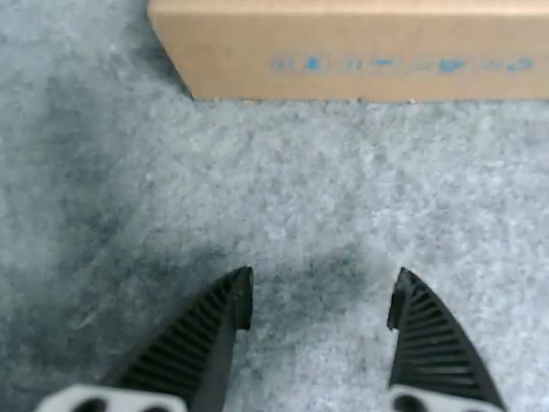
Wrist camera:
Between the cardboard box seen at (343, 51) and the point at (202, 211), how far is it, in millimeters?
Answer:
72
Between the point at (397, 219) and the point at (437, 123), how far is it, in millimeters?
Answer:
40
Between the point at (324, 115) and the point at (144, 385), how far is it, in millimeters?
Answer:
108
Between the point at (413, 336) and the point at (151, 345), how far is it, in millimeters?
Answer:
61
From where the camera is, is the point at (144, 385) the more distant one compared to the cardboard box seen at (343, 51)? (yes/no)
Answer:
No.
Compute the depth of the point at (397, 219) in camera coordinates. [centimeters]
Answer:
13.9
